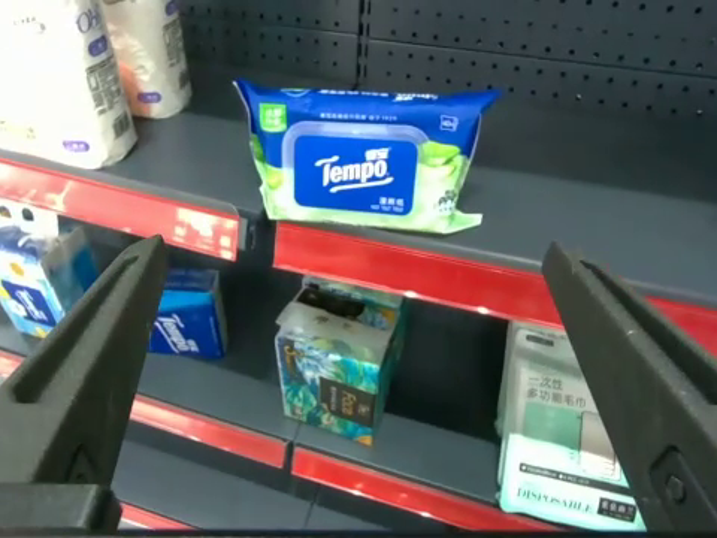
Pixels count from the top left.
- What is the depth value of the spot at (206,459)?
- about 91.7cm
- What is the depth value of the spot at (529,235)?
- about 41.3cm
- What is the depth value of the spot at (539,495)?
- about 62.1cm
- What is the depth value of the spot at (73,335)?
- about 8.8cm
